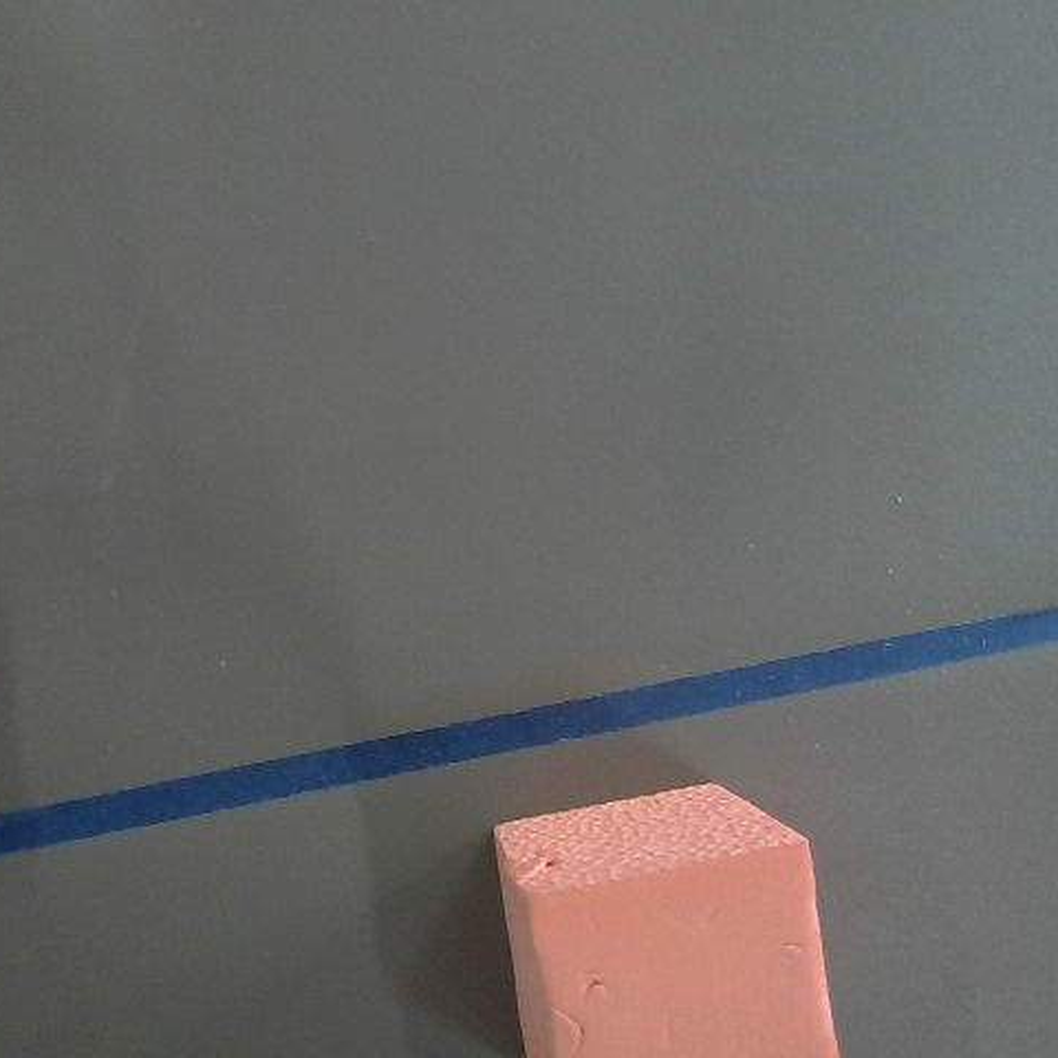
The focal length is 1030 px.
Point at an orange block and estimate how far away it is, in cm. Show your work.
Position in the image: (662, 909)
Opposite edges: (513, 955), (817, 914)
Size in pixels = sqrt((817 - 513)**2 + (955 - 914)**2) = 307 px
Physical size ~ 6.3 cm
Distance = focal length * physical size / size in pixels = 1030 * 6.3 / 307 = 21.1 cm
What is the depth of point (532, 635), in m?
0.264
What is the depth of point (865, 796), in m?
0.271
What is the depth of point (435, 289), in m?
0.268
